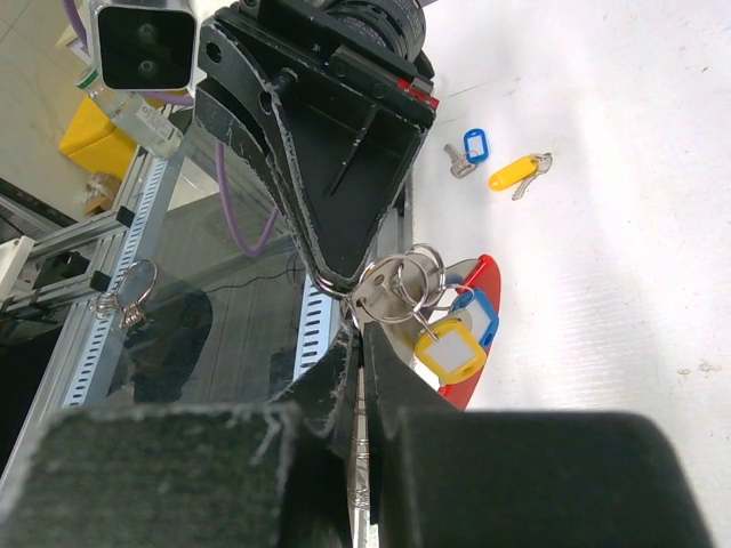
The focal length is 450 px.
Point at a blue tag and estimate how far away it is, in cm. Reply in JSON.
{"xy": [475, 139], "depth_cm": 46.2}
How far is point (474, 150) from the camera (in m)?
0.457
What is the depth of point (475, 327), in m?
0.165
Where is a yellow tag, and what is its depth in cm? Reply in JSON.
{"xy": [521, 168], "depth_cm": 41.7}
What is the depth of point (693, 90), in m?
0.377
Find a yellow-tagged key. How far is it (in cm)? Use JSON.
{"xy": [455, 356], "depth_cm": 16.4}
